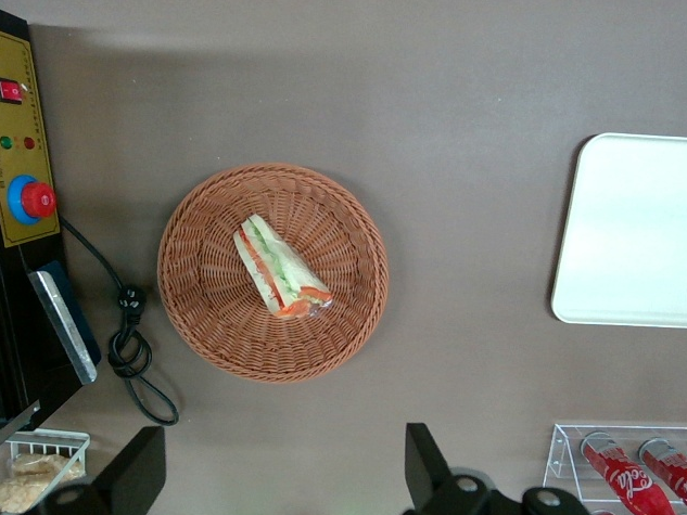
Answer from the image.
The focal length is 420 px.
1. What's the length of the vector from the basket at (201, 312) to the tray at (626, 231) in m? Leave out the unit.
0.603
2. Any idea how far the table at (431, 97) is from the sandwich at (280, 266) in m? Leave out the unit.
0.290
3. please estimate depth for the point at (128, 486)
(Unit: m) Leave out the unit.
0.113
4. What is the depth value of the sandwich at (280, 266) in m? Leave out the unit.
0.496
5. What's the camera's distance to the point at (180, 169) in m? Leave out the unit.
0.559
6. What's the camera depth reading for the point at (138, 275) in m? Leave out the unit.
0.592
7. Depth of the basket at (201, 312) from the viewer in m? Leave out the unit.
0.581
8. Of the tray at (626, 231) and the point at (125, 501), which one is farther from the camera?
tray at (626, 231)
